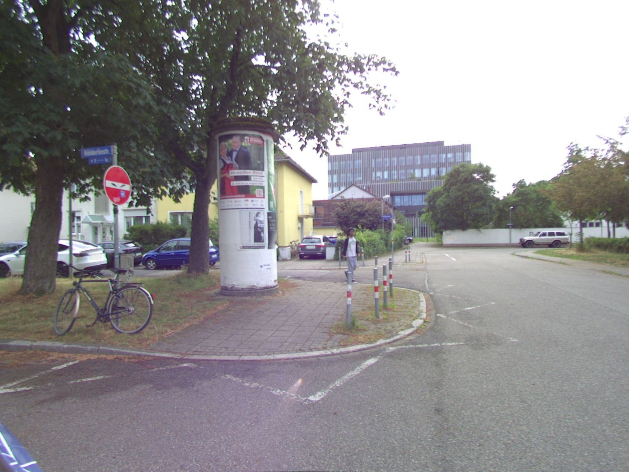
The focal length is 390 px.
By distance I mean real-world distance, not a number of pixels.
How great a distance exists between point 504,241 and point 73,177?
48.2 meters

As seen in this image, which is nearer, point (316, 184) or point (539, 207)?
point (316, 184)

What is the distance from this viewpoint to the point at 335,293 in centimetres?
986

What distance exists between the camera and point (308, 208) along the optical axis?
37.0m

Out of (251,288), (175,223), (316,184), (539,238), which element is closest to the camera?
(251,288)

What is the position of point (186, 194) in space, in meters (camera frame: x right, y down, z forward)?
(-3.68, -1.17, 11.22)

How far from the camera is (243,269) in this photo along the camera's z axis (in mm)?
8855

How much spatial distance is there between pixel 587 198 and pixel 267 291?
16.6m

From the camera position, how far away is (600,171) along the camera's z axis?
1717 centimetres

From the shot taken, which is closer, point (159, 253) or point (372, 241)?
point (159, 253)

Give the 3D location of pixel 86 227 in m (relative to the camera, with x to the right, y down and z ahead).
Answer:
(-18.08, -0.66, 30.76)

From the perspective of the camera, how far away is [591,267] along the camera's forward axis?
60.0ft

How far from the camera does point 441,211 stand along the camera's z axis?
48050 mm

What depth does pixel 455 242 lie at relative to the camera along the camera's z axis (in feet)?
162

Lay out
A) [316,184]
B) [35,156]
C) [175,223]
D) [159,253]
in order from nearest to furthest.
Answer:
[35,156] → [159,253] → [175,223] → [316,184]

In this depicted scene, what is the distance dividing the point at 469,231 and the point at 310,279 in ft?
129

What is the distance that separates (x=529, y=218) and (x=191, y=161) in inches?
1769

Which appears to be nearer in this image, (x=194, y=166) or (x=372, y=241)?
(x=194, y=166)

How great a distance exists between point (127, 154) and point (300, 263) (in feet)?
54.3

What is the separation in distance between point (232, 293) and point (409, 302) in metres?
3.96

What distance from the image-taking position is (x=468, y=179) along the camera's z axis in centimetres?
4616

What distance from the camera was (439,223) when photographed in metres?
50.4

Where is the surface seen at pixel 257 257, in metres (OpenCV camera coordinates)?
(-1.31, 0.48, 8.95)
